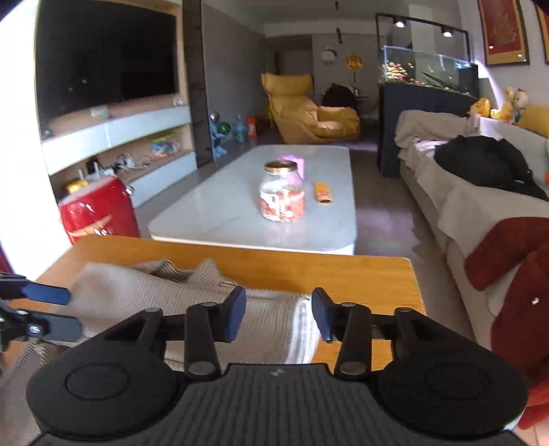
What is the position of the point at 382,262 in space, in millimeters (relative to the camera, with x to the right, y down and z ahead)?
(134, 38, 306)

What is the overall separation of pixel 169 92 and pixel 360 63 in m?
4.368

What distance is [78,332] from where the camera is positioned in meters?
0.128

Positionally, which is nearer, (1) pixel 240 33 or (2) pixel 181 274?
(2) pixel 181 274

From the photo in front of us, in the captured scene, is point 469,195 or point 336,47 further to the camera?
point 336,47

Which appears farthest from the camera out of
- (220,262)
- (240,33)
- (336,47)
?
(336,47)

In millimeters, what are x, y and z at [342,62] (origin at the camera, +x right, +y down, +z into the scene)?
(1439, -3745, 4603)

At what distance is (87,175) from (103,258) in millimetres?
1832

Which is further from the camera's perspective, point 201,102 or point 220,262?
point 201,102

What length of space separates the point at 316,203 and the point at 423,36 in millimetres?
3595

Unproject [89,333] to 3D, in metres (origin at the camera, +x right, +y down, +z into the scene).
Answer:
(-0.171, 0.092, 0.175)

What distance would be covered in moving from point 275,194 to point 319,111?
2030 millimetres

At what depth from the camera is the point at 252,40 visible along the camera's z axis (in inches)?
151.14

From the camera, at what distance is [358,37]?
4135 mm

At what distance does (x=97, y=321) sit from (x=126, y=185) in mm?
1902

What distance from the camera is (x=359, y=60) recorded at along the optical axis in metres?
4.465

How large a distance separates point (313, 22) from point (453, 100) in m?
4.161

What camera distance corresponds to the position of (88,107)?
1.321 m

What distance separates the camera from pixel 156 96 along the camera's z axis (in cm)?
199.6

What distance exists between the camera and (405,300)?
246 mm

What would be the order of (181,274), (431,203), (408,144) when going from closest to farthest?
(181,274) < (431,203) < (408,144)

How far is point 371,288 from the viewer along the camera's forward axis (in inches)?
10.55

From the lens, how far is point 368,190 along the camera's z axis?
191.2 centimetres
